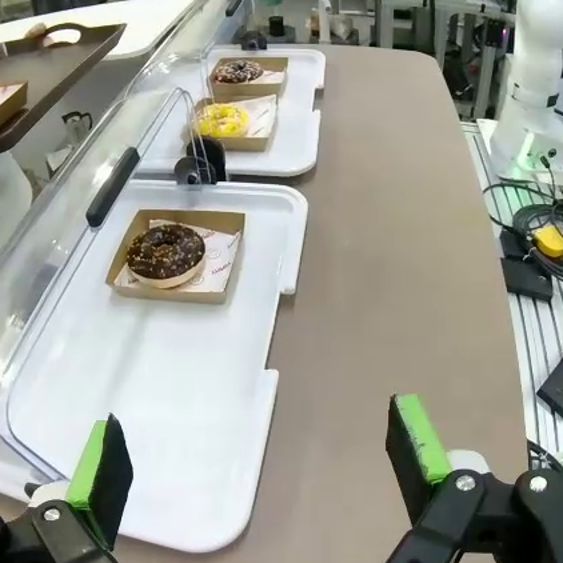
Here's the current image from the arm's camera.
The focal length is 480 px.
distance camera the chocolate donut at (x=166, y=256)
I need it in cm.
54.1 centimetres
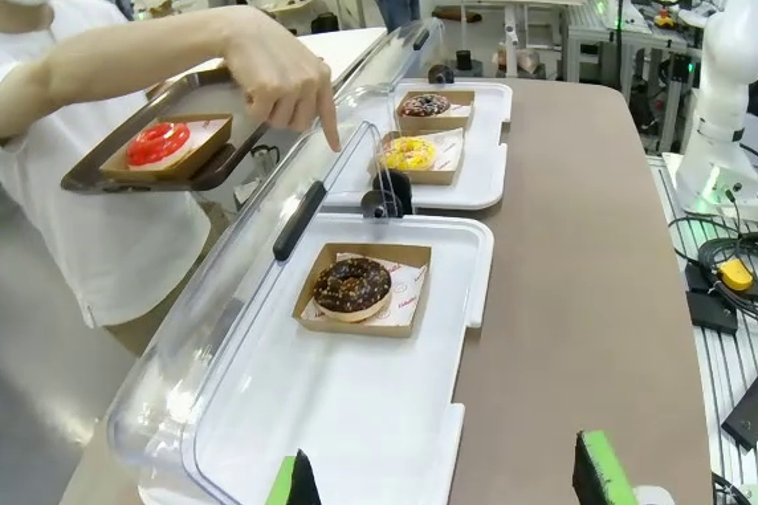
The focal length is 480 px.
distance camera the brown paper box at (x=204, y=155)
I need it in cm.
50.7 centimetres
